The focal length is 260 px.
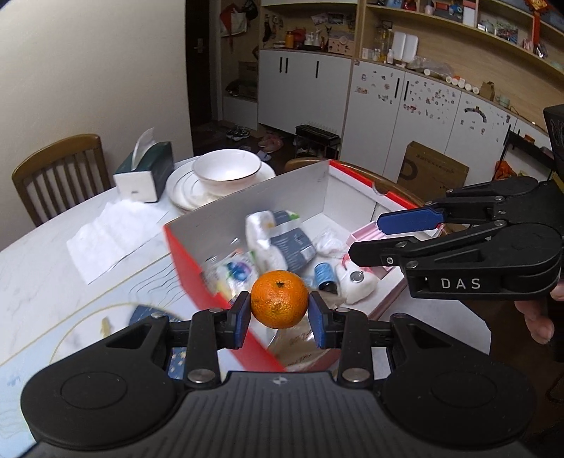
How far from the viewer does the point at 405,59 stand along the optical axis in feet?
4.916

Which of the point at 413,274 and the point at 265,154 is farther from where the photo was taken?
the point at 265,154

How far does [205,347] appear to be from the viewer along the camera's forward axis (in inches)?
2.93

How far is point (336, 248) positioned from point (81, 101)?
1.145 meters

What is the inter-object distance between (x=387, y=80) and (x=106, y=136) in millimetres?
1740

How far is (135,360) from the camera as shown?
0.060 meters

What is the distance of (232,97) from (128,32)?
2.062m

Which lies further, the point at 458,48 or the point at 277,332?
the point at 458,48

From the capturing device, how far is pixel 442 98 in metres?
1.289

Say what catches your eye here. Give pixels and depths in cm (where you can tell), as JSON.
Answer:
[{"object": "white paper napkin", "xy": [112, 236], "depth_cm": 40.1}, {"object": "open red-and-white box", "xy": [282, 190], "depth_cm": 37.9}, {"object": "orange mandarin", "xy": [279, 298], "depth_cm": 13.7}, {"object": "green tissue box", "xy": [145, 169], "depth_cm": 43.8}, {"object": "marble table", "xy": [42, 267]}, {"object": "blue spool", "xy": [322, 274], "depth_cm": 34.1}]

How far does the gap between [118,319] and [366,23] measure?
2205 mm

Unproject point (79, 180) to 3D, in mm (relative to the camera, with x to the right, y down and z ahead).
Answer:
(-874, -239, 889)

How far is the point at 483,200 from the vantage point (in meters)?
0.139

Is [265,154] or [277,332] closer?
[277,332]

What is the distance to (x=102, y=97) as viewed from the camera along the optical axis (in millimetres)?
827

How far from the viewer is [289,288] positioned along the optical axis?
142mm

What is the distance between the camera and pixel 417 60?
141.7 centimetres

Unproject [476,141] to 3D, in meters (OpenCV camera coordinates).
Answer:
(1.246, -0.594, 1.252)
